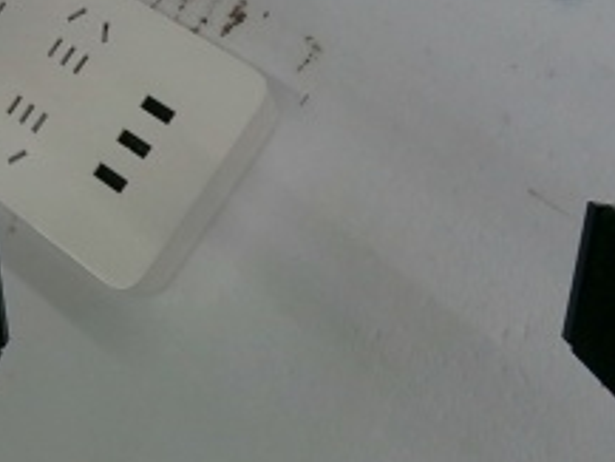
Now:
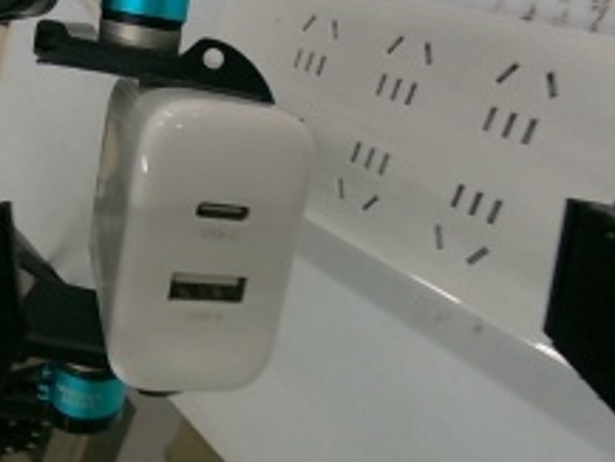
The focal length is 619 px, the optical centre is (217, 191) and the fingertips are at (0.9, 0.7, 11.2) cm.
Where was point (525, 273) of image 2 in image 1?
[51, 176]
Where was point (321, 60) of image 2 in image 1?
out of view
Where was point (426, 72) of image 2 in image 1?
out of view
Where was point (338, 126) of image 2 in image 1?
out of view
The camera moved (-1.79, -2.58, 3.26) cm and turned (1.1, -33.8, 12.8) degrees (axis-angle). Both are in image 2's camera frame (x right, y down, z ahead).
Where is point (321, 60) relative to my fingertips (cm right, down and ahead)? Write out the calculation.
Same point in image 1: out of view, so can't triangulate
Estimated depth: about 23.6 cm
Right of the camera = (x - centre x) * depth / focal length = (321 - 217) * 23.6 / 619 = 4.0 cm
Down from the camera = (y - centre y) * depth / focal length = (60 - 191) * 23.6 / 619 = -5.0 cm
Offset = (right, down, depth) - fingertips = (4.0, -5.0, 23.6) - (0.9, 0.7, 11.2) = (3.1, -5.7, 12.4) cm
Between the fingers? no
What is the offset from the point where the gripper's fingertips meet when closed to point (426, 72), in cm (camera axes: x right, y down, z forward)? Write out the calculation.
Same point in image 1: out of view, so can't triangulate
Estimated depth: about 20.3 cm
Right of the camera = (x - centre x) * depth / focal length = (426 - 217) * 20.3 / 619 = 6.9 cm
Down from the camera = (y - centre y) * depth / focal length = (72 - 191) * 20.3 / 619 = -3.9 cm
Offset = (right, down, depth) - fingertips = (6.9, -3.9, 20.3) - (0.9, 0.7, 11.2) = (6.0, -4.6, 9.1) cm
Between the fingers? no
